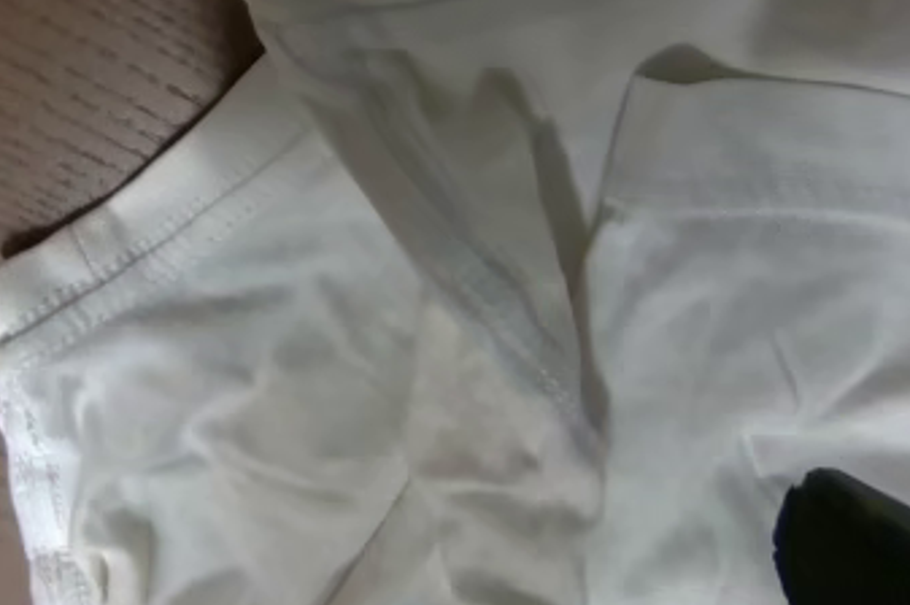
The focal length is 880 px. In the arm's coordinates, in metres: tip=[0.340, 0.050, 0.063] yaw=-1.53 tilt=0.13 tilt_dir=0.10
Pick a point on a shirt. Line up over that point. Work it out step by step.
Shirt: at (662, 209)
Where the gripper would land: (370, 270)
Error right in the image ~ 0.046 m
Error up in the image ~ 0.018 m
Image right, in the arm's axes = (cos(yaw), sin(yaw)) = (cos(-1.53), sin(-1.53)) = (0.041, -0.999)
Image up, in the arm's axes = (-sin(yaw), cos(yaw)) = (0.999, 0.041)
Move = error right * image right + error up * image up = 0.046 * (0.041, -0.999) + 0.018 * (0.999, 0.041) = (0.020, -0.045) m
New position = tip + move = (0.340, 0.050) + (0.020, -0.045) = (0.360, 0.005) m
Length of the move = sqrt(0.020**2 + (-0.045)**2) = 0.049 m
Lined up to begin with (within 0.02 m)? 0.049 >= 0.02, so no
